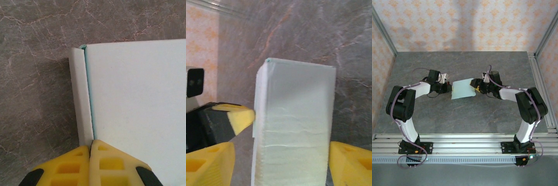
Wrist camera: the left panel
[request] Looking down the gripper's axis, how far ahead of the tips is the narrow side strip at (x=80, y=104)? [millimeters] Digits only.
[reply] 30
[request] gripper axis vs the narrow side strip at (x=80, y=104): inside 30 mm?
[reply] Yep
